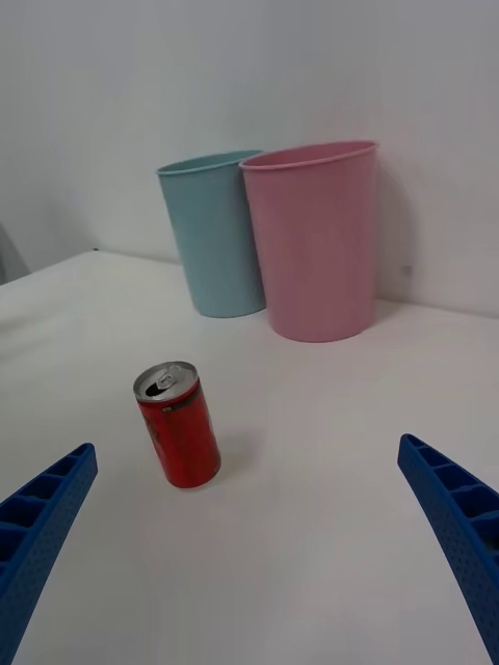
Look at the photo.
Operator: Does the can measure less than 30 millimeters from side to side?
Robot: No.
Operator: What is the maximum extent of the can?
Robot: 111 millimeters.
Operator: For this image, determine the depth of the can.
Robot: 317 millimeters.
